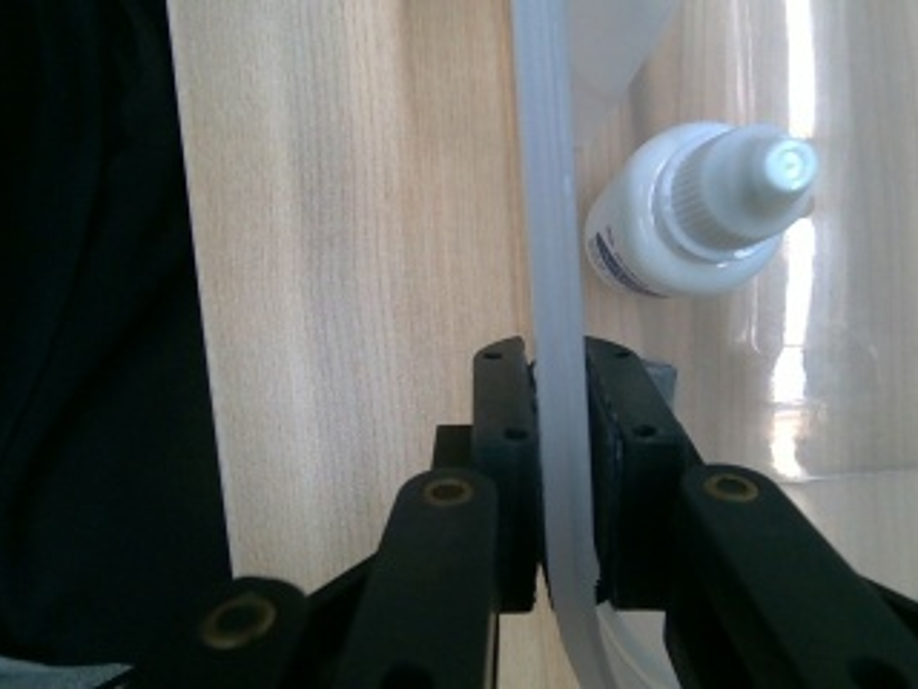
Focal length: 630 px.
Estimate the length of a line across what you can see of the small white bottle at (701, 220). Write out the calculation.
Actual size ≈ 2.8 cm
Opposite edges: (701, 124), (701, 294)
Apparent size = 294 − 124 = 170 px
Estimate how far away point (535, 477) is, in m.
0.072
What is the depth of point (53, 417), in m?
0.213
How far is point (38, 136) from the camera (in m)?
0.192
